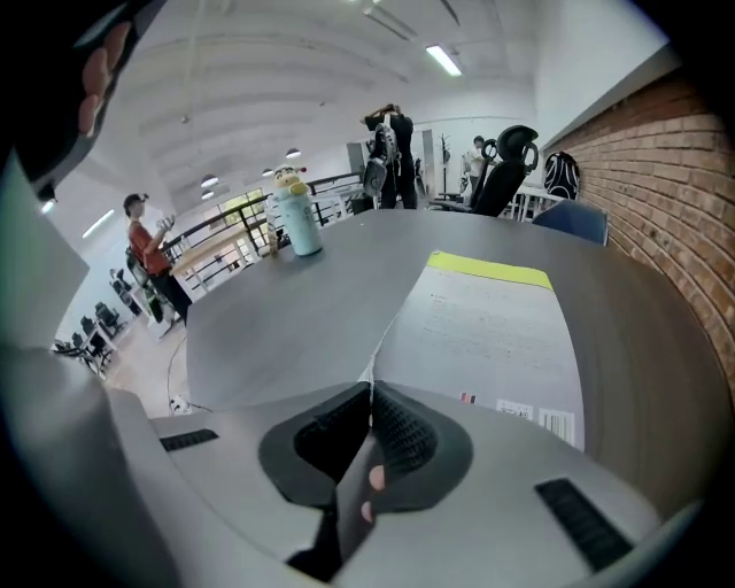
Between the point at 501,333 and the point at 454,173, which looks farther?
the point at 454,173

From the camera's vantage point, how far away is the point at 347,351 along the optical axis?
173mm

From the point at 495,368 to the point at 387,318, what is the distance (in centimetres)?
12.2

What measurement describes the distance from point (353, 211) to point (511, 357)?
4379 millimetres

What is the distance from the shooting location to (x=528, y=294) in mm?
181

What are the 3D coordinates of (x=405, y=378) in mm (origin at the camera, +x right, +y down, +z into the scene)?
(28, 66, 133)

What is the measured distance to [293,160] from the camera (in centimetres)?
493.7

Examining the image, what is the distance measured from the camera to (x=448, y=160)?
3670 mm

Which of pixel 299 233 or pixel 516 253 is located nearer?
pixel 516 253

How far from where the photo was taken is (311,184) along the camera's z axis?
121.93 inches

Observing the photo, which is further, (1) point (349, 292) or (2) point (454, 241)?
(2) point (454, 241)

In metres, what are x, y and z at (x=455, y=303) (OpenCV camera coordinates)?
(0.098, 0.008, 0.192)

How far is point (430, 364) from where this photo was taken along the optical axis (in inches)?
5.47

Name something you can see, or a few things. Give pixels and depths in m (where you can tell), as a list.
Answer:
- book (494,334): 0.149 m
- barcode (557,426)

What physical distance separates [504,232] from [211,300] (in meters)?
0.756

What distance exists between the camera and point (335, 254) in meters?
0.393

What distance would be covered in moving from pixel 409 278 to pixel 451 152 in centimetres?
532.3

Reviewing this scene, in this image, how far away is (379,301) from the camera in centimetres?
22.9
